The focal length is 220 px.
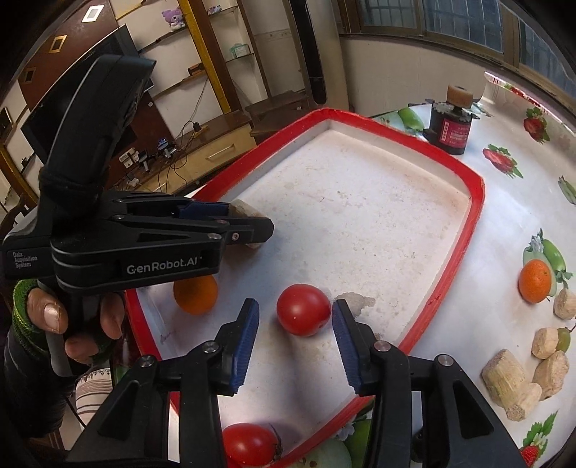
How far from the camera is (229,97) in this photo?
1515 mm

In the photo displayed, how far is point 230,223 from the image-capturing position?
0.14 meters

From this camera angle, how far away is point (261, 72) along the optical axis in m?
1.38

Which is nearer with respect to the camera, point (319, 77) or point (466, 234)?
point (466, 234)

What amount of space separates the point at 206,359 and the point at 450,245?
0.18m

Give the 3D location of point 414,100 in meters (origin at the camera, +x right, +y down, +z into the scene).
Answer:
(0.857, -1.044, 1.141)

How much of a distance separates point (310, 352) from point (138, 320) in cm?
13.9

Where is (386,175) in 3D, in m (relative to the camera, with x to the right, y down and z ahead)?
(0.091, -0.071, 0.197)

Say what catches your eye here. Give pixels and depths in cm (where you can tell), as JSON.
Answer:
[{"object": "red tomato", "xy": [303, 310], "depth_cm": 12.2}, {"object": "green grape", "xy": [563, 338]}]

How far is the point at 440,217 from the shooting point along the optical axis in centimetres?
16.3

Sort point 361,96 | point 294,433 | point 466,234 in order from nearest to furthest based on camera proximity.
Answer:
point 294,433 → point 466,234 → point 361,96

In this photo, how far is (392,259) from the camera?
15.4 cm

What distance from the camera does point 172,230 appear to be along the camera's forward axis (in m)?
0.09

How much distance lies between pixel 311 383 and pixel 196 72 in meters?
2.04

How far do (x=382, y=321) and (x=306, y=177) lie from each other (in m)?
0.15

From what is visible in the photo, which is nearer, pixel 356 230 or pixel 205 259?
pixel 205 259

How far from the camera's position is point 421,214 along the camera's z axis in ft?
0.55

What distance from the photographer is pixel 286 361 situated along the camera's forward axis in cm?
13.1
